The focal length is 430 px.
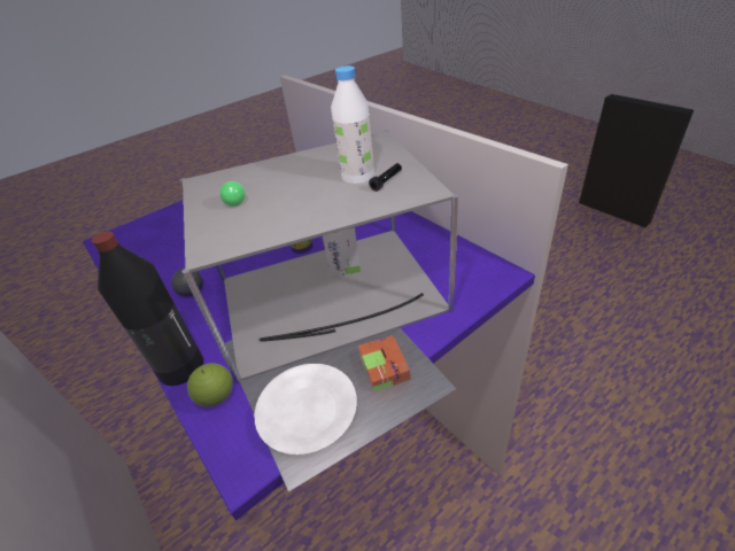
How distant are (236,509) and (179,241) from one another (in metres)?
0.775

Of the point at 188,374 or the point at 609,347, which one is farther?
the point at 609,347

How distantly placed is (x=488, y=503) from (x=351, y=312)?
3.276 ft

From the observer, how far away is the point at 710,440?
1.557m

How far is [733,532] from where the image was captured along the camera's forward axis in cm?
133.8

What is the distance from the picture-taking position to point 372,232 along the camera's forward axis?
1131 mm

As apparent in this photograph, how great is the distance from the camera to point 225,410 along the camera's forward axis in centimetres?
76.2

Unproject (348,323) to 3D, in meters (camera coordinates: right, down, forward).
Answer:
(-0.038, 0.096, 0.878)

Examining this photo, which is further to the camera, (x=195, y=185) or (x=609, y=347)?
(x=609, y=347)

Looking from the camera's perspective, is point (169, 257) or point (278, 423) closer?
point (278, 423)

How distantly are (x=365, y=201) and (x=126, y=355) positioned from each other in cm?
193.3

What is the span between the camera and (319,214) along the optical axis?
0.715 m

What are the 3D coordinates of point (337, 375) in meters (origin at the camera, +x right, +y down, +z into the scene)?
(-0.054, 0.178, 0.771)

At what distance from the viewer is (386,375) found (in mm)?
748

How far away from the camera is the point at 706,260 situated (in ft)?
7.423

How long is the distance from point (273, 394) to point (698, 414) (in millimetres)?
1687

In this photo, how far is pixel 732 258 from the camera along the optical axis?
225.0cm

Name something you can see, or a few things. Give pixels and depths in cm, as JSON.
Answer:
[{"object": "bolt", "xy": [384, 178], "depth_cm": 75.3}, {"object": "bottle", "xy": [351, 129], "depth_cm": 71.7}, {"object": "plate", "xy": [306, 409], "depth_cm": 74.2}]
